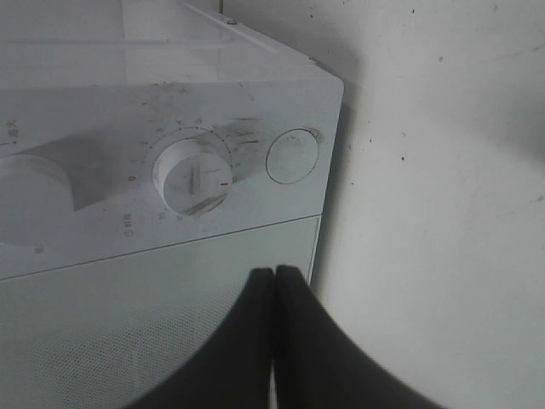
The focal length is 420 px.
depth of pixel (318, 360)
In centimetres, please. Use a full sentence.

Pixel (318, 360) has a depth from the camera of 7.3 cm.

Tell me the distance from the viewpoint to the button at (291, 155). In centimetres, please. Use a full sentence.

Relative to the camera, the button at (291, 155) sits at a depth of 24.9 cm.

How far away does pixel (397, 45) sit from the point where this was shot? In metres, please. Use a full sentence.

In camera coordinates, pixel (397, 45) has a depth of 0.228 m.

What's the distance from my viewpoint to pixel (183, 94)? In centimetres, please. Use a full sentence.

Seen from the camera, pixel (183, 94) lies at a depth of 20.2 cm.

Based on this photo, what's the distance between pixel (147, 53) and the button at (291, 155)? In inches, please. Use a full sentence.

The vector from pixel (147, 53) to the button at (291, 155) has a length of 3.9 in.

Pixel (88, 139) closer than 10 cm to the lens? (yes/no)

No

